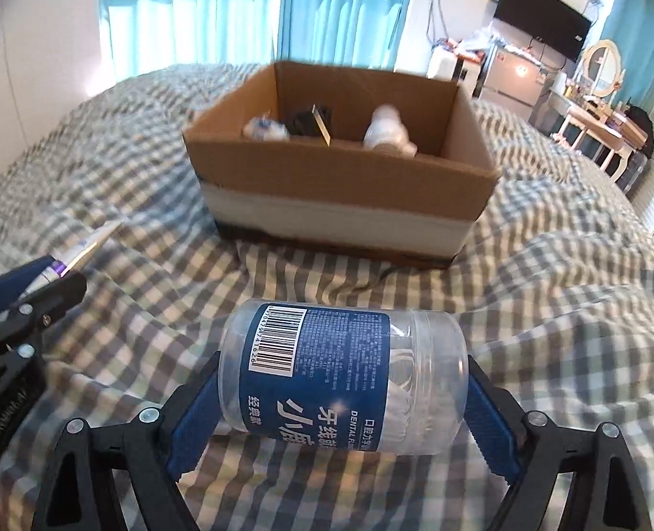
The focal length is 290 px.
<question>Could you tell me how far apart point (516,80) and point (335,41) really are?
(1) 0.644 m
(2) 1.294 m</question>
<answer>2</answer>
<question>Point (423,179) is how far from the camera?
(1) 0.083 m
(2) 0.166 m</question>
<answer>2</answer>
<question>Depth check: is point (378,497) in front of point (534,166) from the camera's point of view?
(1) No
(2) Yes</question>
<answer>2</answer>
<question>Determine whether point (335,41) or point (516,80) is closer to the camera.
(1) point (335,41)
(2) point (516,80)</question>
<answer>2</answer>
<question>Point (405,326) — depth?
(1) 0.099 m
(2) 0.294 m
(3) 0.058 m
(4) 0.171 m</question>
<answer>1</answer>
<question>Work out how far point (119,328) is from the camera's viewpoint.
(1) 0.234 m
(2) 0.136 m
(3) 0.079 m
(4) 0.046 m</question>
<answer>2</answer>
